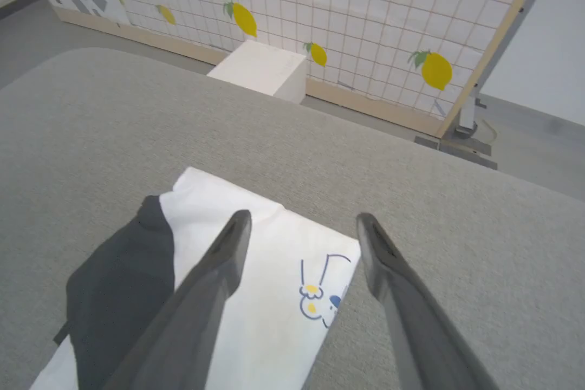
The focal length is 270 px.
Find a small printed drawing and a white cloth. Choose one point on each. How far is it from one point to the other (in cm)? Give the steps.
Small printed drawing: pixel (319, 305), depth: about 21.7 cm
White cloth: pixel (303, 256), depth: about 23.8 cm
Difference in the image plane: about 3.7 cm
Depth difference = 23.8 - 21.7 = 2.1 cm
Distance = sqrt(difference in the image plane^2 + depth difference^2) = sqrt(3.7^2 + 2.1^2) = 4.3 cm
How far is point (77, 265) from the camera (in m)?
0.239
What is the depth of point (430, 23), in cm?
62.4
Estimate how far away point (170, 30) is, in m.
1.030
